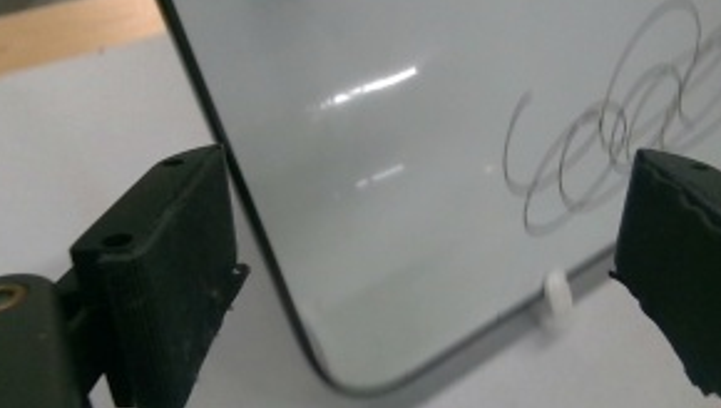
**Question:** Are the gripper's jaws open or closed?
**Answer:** The gripper's jaws are open.

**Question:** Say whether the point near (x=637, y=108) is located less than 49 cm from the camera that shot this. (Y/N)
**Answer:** Y

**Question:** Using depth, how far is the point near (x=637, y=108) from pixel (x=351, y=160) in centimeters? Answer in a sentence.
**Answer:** A straight line from the point near (x=637, y=108) to pixel (x=351, y=160) would be 15.7 cm long.

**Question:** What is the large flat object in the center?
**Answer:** a whiteboard

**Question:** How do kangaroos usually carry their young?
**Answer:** Mother kangaroos carry their young in a pouch.

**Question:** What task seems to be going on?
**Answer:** probably wiping off marker scribbles

